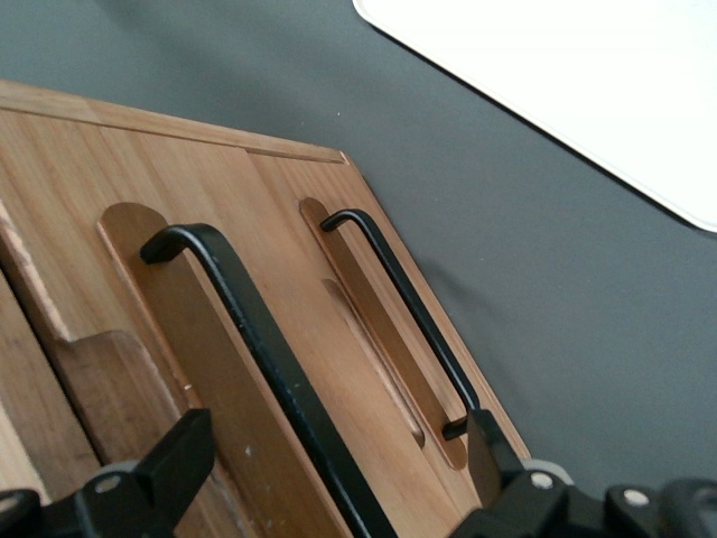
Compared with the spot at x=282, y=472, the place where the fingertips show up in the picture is higher.
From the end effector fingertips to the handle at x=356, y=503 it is 0.029 metres.
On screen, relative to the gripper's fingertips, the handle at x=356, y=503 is lower.
